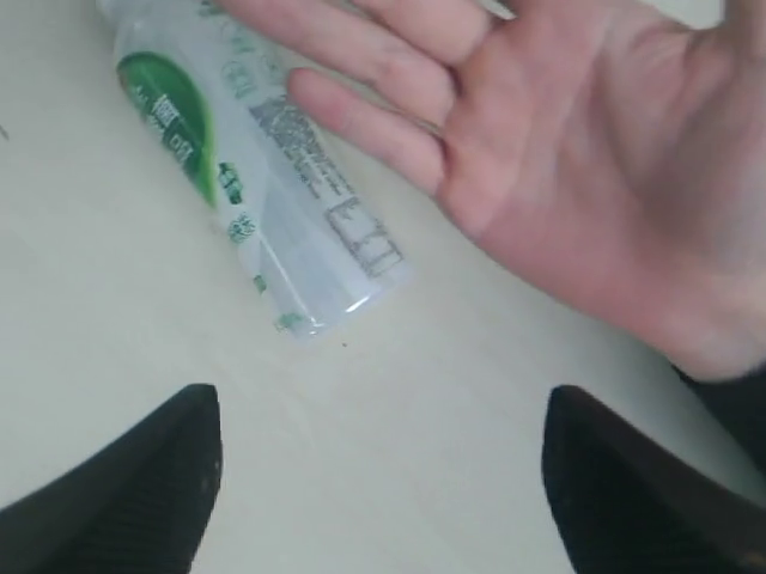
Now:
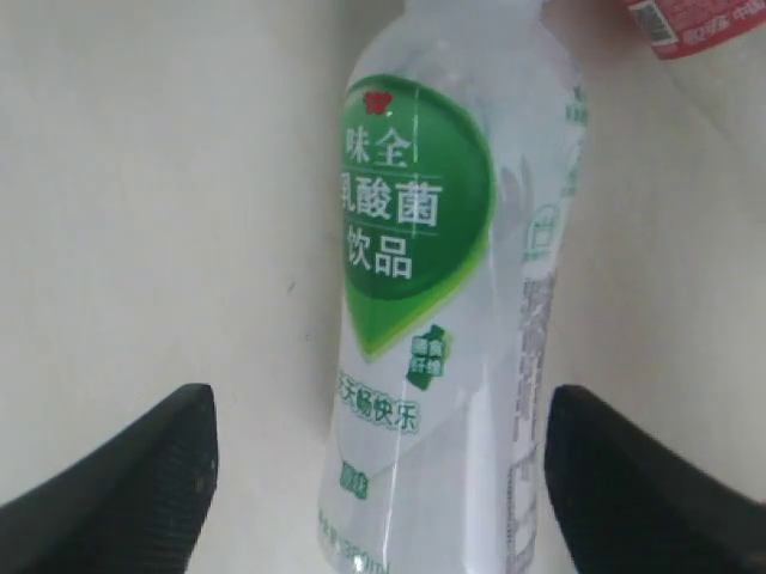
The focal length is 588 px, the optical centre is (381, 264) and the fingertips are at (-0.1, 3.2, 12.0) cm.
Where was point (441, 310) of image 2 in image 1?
[215, 154]
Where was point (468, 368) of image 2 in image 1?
[253, 173]
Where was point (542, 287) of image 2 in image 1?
[269, 107]
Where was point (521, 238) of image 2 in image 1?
[225, 88]
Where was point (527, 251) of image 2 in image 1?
[236, 93]
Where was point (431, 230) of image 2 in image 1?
[180, 118]
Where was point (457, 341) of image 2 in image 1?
[237, 162]
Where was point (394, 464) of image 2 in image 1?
[262, 254]
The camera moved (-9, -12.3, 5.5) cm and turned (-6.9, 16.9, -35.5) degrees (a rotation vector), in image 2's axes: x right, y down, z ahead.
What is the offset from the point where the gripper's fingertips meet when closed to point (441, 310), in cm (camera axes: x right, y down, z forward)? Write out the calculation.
Match in image 1: (215, 154)
Lens distortion: small
Corrected for the turn = (215, 154) rotated by (6.9, -16.9, 35.5) degrees = (146, -82)
Disparity in y = -82 − 310 = -392 px
Pixels from centre = -82 − 264 = -346 px
Depth = (focal length × move down − pixels from centre × move ahead) / disparity = (588 × (-12.3) − (-346) × 5.5) / (-392) = (-7232.4 − (-1903)) / (-392) = -5329.4 / (-392) = 13.6 cm
Right of the camera = (x − centre x) × depth / focal length = (441 − 381) × 13.6 / 588 = 1.4 cm
Down from the camera = (y − centre y) × depth / focal length = (310 − 264) × 13.6 / 588 = 1.1 cm
Offset = (right, down, depth) − fingertips = (1.4, 1.1, 13.6) − (-0.1, 3.2, 12.0) = (1.5, -2.1, 1.6) cm
Is that point where the fingertips would close? no
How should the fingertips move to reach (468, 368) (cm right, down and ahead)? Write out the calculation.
Match in image 1: (253, 173)
Lens distortion: small
Corrected for the turn = (253, 173) rotated by (6.9, -16.9, 35.5) degrees = (172, -33)
Disparity in y = -33 − 368 = -401 px
Pixels from centre = -33 − 264 = -297 px
Depth = (focal length × move down − pixels from centre × move ahead) / disparity = (588 × (-12.3) − (-297) × 5.5) / (-401) = (-7232.4 − (-1633.5)) / (-401) = -5598.9 / (-401) = 14.0 cm
Right of the camera = (x − centre x) × depth / focal length = (468 − 381) × 14.0 / 588 = 2.1 cm
Down from the camera = (y − centre y) × depth / focal length = (368 − 264) × 14.0 / 588 = 2.5 cm
Offset = (right, down, depth) − fingertips = (2.1, 2.5, 14.0) − (-0.1, 3.2, 12.0) = (2.2, -0.7, 2.0) cm
Is that point where the fingertips would close? no
